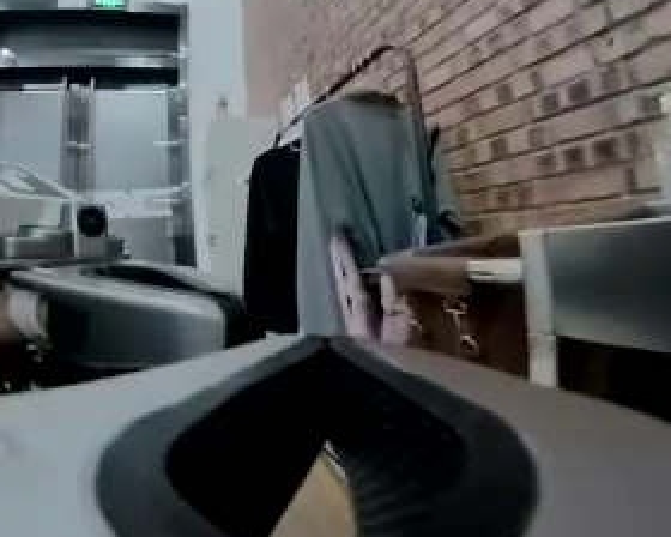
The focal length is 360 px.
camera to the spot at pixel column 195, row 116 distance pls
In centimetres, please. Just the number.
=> 277.8
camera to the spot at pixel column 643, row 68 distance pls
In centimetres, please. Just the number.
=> 43.6
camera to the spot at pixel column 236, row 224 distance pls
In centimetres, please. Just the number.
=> 217.5
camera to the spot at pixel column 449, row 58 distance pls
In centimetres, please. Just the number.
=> 82.2
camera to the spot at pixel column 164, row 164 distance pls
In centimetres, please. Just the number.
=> 284.3
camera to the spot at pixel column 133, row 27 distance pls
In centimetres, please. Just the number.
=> 246.6
